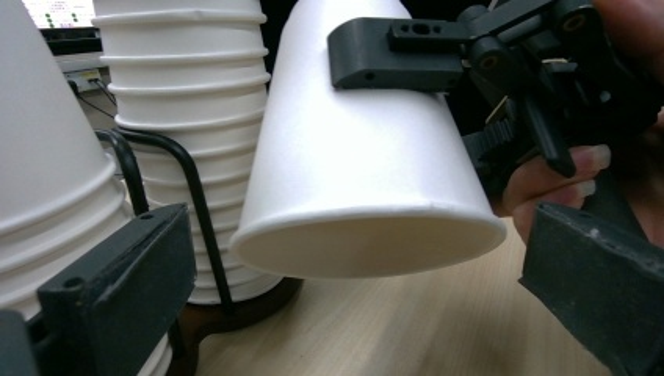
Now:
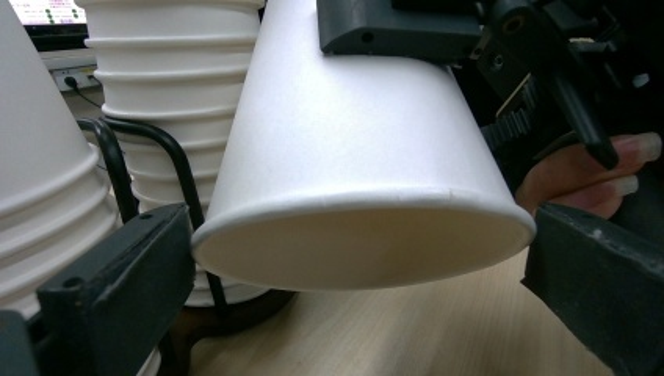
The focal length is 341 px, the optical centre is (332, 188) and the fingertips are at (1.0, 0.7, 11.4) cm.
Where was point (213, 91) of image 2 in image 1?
[222, 103]
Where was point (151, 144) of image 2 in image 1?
[162, 153]
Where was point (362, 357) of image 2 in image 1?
[360, 350]
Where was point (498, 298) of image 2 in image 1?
[489, 294]
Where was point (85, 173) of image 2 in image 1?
[104, 182]
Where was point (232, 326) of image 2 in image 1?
[238, 322]
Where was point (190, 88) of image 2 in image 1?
[199, 101]
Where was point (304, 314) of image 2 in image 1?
[306, 310]
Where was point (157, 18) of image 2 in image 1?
[168, 37]
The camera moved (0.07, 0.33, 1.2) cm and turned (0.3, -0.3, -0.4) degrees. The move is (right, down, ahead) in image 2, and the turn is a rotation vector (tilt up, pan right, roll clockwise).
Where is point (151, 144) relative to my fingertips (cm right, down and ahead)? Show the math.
In image 1: (162, 153)
Lens distortion: small
With the camera's turn undone = (162, 153) rotated by (-0.3, 0.3, 0.4) degrees = (165, 154)
Parallax in x = 165 - 151 = 14 px
Pixels from centre = 165 - 332 = -167 px
Depth = (focal length × move right - pixels from centre × move ahead) / parallax = (341 × 0.07 - (-167) × 1.2) / 14 = (23.87 - (-200.4)) / 14 = 224.27 / 14 = 16.0 cm
Right of the camera = (x - centre x) × depth / focal length = (151 - 332) × 16.0 / 341 = -8.5 cm
Down from the camera = (y - centre y) × depth / focal length = (144 - 188) × 16.0 / 341 = -2.1 cm
Offset = (right, down, depth) - fingertips = (-8.5, -2.1, 16.0) - (1.0, 0.7, 11.4) = (-9.5, -2.8, 4.6) cm
Is that point where the fingertips would close? no
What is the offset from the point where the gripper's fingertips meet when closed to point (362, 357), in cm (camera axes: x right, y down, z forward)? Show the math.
In image 1: (360, 350)
Lens distortion: small
With the camera's turn undone = (360, 350) rotated by (-0.3, 0.3, 0.4) degrees = (361, 352)
Parallax in y = 352 - 357 = -5 px, too small to triangulate
Depth ≈ 18.8 cm
Right of the camera = (x - centre x) × depth / focal length = (362 - 332) × 18.8 / 341 = 1.7 cm
Down from the camera = (y - centre y) × depth / focal length = (357 - 188) × 18.8 / 341 = 9.3 cm
Offset = (right, down, depth) - fingertips = (1.7, 9.3, 18.8) - (1.0, 0.7, 11.4) = (0.7, 8.6, 7.4) cm
Is that point where the fingertips would close? no
